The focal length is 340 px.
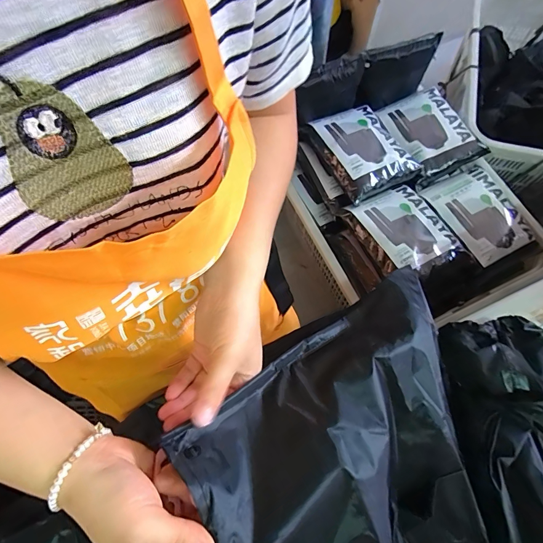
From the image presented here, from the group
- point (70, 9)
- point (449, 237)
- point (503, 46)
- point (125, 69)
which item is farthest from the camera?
point (503, 46)

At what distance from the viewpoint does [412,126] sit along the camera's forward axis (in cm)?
102.9

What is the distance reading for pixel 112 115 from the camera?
0.18m

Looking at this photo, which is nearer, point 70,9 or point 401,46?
point 70,9

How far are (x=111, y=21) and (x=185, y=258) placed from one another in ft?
0.42

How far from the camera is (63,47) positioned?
15.1 centimetres

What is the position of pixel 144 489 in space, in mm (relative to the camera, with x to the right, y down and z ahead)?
(-84, 145, 228)

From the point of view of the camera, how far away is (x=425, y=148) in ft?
3.22

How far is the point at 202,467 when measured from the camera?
24.8 centimetres

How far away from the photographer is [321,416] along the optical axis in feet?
0.92

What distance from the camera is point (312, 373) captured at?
1.039 ft

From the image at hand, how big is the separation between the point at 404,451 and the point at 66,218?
1.113 ft

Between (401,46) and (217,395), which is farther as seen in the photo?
(401,46)

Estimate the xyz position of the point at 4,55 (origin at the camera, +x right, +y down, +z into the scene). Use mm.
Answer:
(-111, -89, 142)

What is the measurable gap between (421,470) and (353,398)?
0.354 ft

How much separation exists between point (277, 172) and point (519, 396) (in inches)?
13.26

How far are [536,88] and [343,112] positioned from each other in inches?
29.85

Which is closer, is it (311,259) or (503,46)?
(311,259)

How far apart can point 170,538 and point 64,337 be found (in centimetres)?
14.7

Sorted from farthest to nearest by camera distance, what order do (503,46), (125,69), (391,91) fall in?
(503,46), (391,91), (125,69)

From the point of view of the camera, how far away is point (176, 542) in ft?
0.71

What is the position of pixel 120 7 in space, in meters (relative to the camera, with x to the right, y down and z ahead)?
(-0.068, -0.119, 0.155)

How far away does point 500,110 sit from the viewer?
3.777 feet
